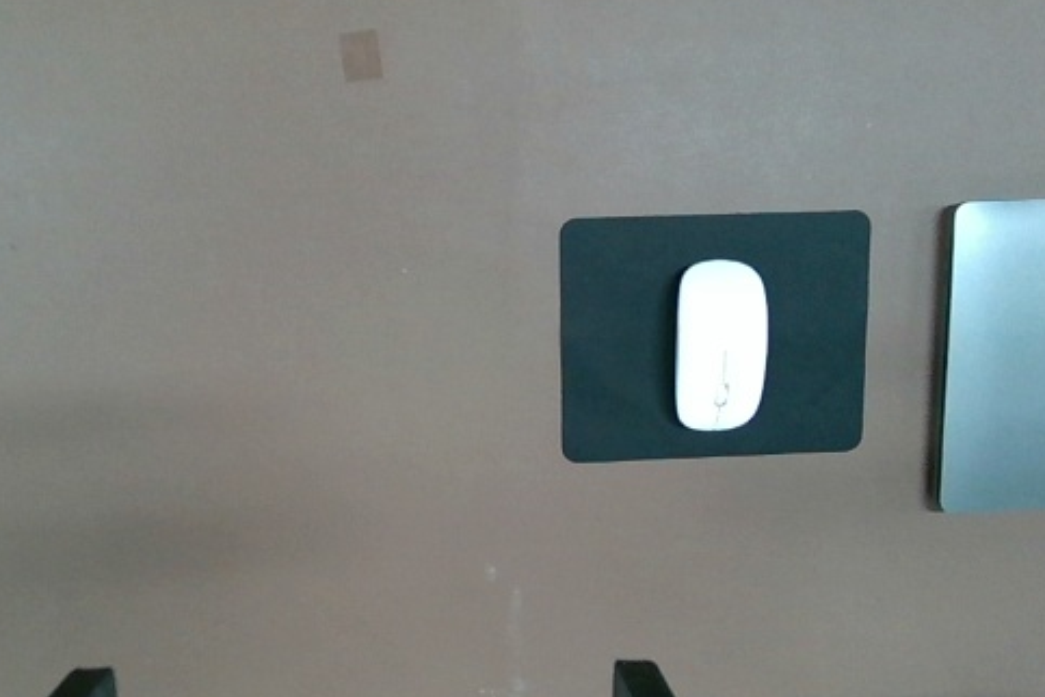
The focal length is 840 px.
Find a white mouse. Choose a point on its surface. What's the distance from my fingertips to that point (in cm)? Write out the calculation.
Where the fingertips would meet: pixel (369, 679), depth ~ 16.4 cm
White mouse: pixel (721, 321), depth ~ 54.0 cm
Forward = object depth - fingertip depth = 54.0 - 16.4 = 37.6 cm
Right of the fingertips ~ 20.3 cm
Down from the fingertips ~ -8.9 cm
Straight-line distance = sqrt(forward**2 + right**2 + down**2) = sqrt(37.6**2 + 20.3**2 + (-8.9)**2) = 43.6 cm
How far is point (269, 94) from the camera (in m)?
0.52
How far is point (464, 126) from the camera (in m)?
0.53
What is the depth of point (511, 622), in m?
0.58
